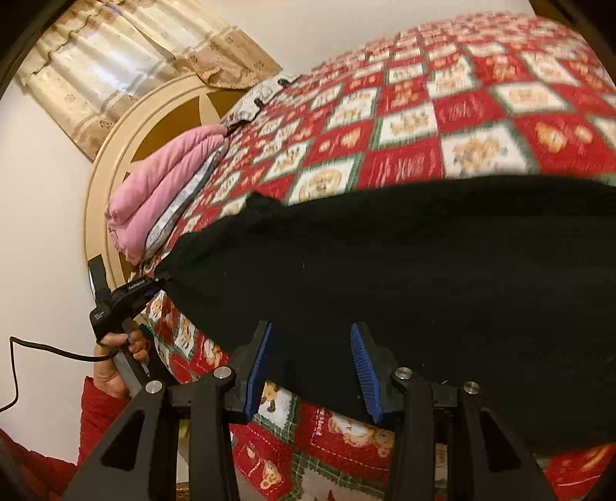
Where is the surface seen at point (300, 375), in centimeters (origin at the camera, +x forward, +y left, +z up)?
(14.9, 0.7, -7.4)

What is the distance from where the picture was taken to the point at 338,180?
235mm

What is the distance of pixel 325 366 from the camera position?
14.2 cm

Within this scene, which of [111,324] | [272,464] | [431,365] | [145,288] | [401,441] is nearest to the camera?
[401,441]

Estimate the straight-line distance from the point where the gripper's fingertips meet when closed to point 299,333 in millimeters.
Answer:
39

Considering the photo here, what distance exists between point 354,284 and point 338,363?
0.05 meters

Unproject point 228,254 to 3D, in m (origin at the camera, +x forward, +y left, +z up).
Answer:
(0.279, 0.101, 0.014)

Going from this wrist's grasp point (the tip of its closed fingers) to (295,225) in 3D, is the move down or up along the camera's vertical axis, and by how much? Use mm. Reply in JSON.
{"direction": "up", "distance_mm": 72}

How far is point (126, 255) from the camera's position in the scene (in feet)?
1.89

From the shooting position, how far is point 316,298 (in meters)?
0.17

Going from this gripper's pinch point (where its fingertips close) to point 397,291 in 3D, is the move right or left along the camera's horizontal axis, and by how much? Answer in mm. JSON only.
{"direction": "right", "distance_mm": 51}

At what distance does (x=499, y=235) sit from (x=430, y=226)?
4.7 centimetres

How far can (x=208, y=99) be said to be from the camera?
1.05 meters

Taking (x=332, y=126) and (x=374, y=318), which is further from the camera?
(x=332, y=126)

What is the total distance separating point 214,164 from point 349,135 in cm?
63.3

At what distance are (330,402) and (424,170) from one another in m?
0.19

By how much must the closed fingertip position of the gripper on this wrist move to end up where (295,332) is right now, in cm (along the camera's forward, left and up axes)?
(3.8, 1.2, -1.2)

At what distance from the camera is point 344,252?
0.17 meters

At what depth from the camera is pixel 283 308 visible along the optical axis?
0.19m

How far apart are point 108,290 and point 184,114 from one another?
1.18m

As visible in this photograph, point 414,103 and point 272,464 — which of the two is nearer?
point 272,464

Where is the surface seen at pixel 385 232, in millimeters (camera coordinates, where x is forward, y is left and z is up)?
(155, -51, 23)

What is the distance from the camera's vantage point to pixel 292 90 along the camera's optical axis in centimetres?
84.0

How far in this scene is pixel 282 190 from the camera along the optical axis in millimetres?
293

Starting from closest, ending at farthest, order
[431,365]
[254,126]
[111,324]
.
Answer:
[431,365]
[111,324]
[254,126]

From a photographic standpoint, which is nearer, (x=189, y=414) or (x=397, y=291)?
(x=189, y=414)

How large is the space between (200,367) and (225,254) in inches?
5.74
